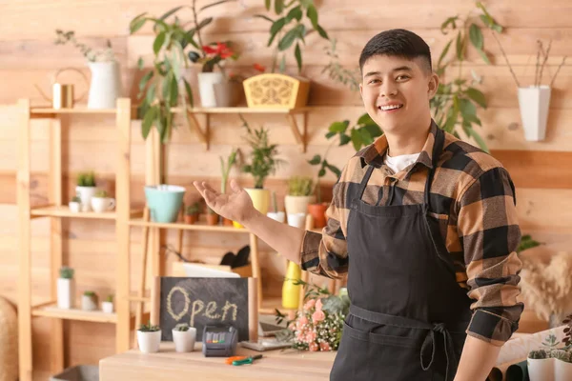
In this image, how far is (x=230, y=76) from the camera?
153 inches

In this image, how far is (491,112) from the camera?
363cm

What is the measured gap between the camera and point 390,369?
66.6 inches

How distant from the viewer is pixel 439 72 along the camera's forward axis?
3.62 metres

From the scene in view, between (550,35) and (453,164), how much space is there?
2154 mm

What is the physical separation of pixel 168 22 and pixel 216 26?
26 centimetres

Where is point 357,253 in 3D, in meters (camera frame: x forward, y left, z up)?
(1.76, -0.15, -0.13)

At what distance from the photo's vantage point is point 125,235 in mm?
3959

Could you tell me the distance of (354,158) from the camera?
189 centimetres

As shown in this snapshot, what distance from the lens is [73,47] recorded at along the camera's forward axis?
14.0 feet

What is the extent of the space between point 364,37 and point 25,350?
90.6 inches

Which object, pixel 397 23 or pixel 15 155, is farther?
pixel 15 155

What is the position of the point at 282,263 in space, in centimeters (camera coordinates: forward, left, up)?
(399, 2, -35)

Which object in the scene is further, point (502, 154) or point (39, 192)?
point (39, 192)

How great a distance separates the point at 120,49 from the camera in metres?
4.18

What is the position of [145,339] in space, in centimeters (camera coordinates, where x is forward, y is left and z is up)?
(241, 40, -43)

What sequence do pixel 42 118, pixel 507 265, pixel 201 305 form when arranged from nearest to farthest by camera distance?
1. pixel 507 265
2. pixel 201 305
3. pixel 42 118

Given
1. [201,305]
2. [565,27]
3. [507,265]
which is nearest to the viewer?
[507,265]

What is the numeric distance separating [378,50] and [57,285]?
297 cm

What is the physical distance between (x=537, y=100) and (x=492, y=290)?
2.13 m

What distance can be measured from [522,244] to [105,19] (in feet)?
7.50

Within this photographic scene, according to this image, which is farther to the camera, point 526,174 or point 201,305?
point 526,174

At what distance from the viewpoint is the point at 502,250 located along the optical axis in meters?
1.52
